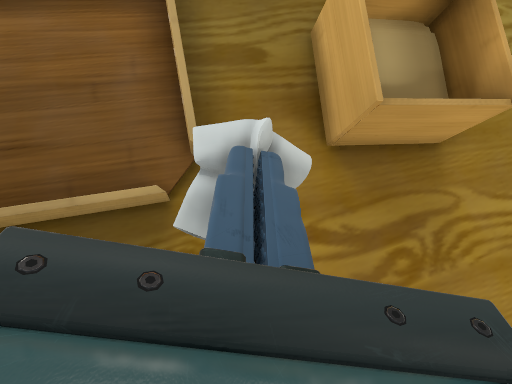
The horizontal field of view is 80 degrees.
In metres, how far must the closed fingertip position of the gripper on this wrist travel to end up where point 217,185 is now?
0.043

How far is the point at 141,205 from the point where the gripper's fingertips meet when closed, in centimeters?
12.7

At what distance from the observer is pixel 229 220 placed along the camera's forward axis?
97 mm

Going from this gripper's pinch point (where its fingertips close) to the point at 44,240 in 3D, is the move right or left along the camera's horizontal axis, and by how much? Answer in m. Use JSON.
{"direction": "left", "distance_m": 0.039}

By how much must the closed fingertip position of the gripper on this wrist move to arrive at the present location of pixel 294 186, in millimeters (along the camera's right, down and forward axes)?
(23, 10, 16)

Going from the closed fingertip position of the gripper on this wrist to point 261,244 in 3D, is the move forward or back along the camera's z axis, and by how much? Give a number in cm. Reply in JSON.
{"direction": "back", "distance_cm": 5.2}

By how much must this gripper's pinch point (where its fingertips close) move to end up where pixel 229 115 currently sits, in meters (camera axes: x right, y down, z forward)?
(-0.021, -0.055, 0.118)

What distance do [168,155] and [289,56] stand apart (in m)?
0.150

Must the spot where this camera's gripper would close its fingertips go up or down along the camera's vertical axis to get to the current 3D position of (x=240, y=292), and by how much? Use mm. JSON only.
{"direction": "down", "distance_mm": 32}

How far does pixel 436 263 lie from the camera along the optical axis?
0.276m

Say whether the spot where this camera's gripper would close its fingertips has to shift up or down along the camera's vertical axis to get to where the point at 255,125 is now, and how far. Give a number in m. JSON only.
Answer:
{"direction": "up", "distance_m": 0.022}

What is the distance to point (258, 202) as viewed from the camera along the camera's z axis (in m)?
0.121

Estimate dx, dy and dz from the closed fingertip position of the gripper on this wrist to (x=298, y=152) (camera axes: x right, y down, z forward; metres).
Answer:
(0.024, -0.008, 0.011)

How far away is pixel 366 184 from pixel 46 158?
0.264m

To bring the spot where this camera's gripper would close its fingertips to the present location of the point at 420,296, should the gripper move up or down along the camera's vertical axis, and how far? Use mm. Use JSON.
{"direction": "down", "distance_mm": 37}

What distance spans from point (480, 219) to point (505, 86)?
12.5 cm

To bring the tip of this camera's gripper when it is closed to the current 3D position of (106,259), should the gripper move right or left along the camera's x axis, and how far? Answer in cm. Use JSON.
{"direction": "left", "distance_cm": 2.7}

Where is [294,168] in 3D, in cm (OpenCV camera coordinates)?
(2.0, -1.2, 16.1)

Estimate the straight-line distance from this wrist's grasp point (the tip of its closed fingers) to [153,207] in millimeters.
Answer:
122

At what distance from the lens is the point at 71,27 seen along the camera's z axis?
0.257 meters
